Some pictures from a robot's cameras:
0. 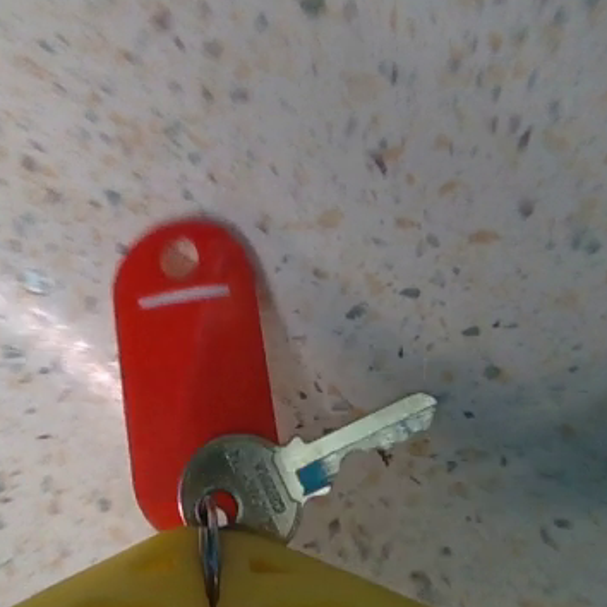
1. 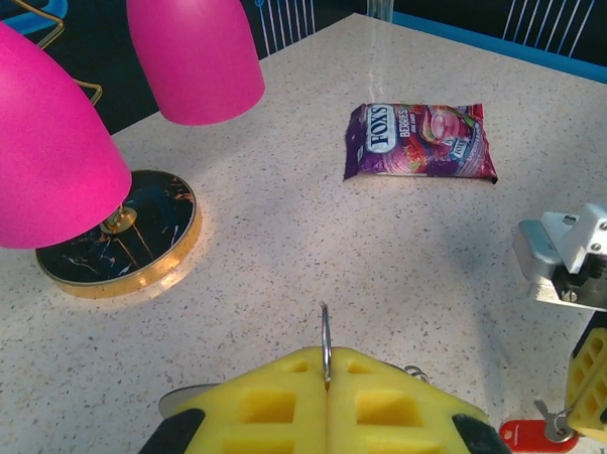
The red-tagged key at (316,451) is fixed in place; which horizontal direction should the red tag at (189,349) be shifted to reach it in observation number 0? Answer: Right
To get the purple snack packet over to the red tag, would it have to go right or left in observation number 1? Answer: Right
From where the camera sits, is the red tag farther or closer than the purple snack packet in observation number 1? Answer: Closer
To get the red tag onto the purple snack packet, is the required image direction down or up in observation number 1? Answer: Up
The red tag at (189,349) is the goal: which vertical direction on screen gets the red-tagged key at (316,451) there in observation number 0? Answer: Up
